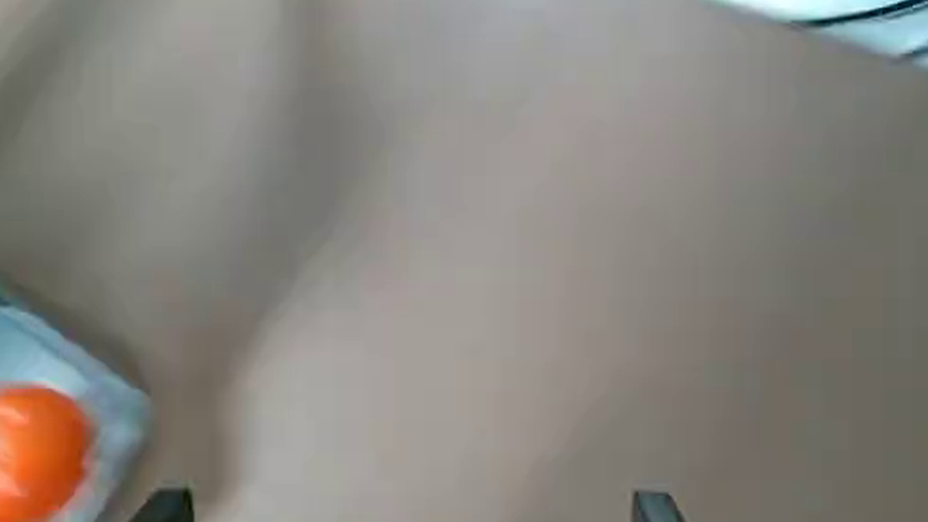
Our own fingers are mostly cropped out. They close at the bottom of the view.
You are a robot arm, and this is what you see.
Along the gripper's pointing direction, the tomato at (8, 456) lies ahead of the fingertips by 0.243 metres.
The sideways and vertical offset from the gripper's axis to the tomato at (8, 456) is 0.243 metres left and 0.095 metres down.
